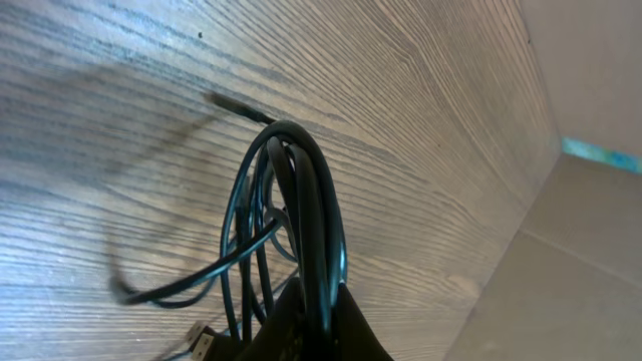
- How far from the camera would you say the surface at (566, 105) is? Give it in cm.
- Approximately 60.8 cm
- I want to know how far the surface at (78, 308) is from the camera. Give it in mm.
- Approximately 219 mm
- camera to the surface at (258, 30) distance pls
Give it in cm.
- Approximately 22.4 cm
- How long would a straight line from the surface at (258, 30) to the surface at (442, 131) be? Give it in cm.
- Approximately 28.1 cm
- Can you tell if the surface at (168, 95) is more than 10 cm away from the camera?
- Yes
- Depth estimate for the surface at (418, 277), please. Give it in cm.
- Approximately 54.0 cm
